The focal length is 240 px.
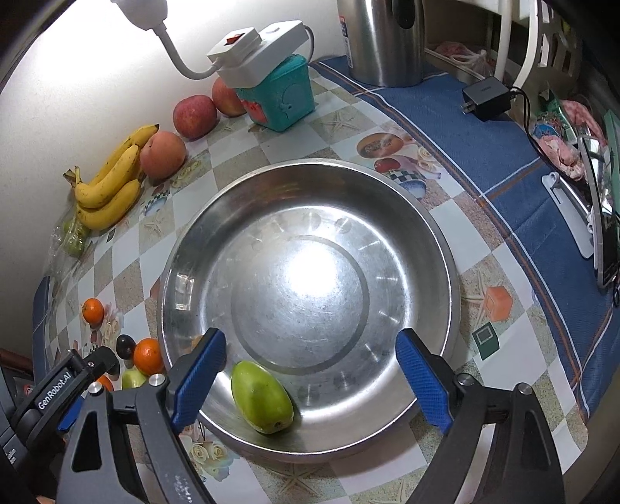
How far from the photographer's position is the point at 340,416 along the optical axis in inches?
5.63

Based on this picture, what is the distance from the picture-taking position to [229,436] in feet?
0.419

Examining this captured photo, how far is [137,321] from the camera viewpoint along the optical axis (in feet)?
0.716

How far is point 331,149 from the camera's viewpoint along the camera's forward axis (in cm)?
23.7

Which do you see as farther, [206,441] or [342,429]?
[206,441]

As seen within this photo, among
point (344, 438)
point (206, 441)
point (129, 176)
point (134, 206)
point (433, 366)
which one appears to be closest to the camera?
point (433, 366)

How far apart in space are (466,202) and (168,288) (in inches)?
11.15

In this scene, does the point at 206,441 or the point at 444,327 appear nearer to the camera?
the point at 444,327

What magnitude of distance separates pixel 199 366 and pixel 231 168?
9.64 inches

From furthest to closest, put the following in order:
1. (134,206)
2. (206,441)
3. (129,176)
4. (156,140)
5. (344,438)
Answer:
(134,206), (129,176), (156,140), (206,441), (344,438)

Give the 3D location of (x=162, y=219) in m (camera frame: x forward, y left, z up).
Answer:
(0.259, 0.186, 0.061)

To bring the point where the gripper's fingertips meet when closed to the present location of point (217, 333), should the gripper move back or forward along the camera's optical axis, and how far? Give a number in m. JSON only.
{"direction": "back", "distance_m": 0.032}

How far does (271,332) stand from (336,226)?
0.342ft

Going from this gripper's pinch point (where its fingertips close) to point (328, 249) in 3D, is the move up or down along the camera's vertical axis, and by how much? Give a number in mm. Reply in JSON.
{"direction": "up", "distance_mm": 50}

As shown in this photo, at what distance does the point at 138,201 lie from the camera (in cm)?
30.0

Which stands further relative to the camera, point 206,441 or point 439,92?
point 439,92

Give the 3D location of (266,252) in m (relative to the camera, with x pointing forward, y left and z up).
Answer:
(0.208, 0.037, 0.012)

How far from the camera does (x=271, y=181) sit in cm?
20.5

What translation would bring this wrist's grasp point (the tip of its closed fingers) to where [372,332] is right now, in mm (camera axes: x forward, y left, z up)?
(37, -46, -12)

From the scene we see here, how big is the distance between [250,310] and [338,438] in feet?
0.402

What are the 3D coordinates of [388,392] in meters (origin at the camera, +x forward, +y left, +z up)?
(0.138, -0.054, -0.085)

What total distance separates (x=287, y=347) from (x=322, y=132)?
23.7 centimetres

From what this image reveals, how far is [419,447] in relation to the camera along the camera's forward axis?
4.91 inches

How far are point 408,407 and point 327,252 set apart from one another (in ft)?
0.434

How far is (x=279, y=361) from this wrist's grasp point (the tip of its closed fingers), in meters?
0.062

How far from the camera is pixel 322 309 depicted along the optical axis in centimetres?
18.1

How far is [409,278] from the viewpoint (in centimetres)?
16.8
